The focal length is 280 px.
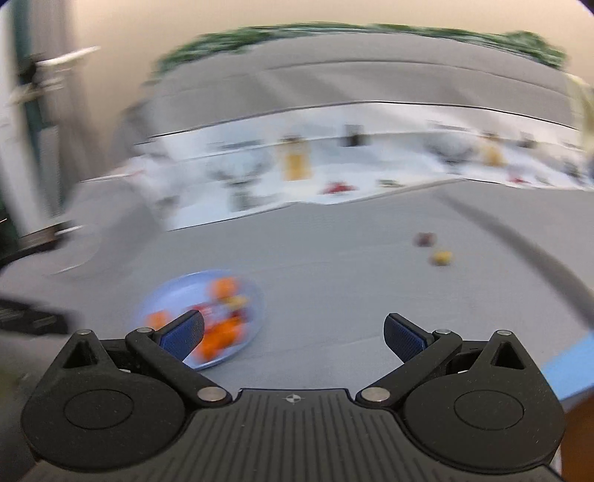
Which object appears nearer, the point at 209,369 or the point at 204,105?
the point at 209,369

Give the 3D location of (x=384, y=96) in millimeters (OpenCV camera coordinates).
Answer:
(235, -399, 627)

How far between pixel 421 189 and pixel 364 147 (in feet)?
0.60

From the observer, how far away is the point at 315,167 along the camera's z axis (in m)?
0.72

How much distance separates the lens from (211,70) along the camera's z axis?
2.068 ft

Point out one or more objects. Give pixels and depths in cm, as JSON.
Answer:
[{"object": "plate", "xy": [167, 293], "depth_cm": 42.6}]

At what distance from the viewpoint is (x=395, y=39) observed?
572 mm

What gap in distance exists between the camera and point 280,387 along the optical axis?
0.970 feet

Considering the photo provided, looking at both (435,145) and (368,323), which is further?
(435,145)

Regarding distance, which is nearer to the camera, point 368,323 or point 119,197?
point 368,323

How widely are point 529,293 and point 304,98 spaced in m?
0.67

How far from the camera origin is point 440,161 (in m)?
0.68

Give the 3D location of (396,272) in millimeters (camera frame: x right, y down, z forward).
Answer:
(166, 39, 434)

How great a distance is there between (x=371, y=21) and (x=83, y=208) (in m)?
0.95

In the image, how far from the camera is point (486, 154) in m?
0.65

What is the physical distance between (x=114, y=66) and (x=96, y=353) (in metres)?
1.15

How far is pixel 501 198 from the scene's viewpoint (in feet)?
1.80

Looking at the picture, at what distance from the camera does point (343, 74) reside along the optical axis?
2.017 ft
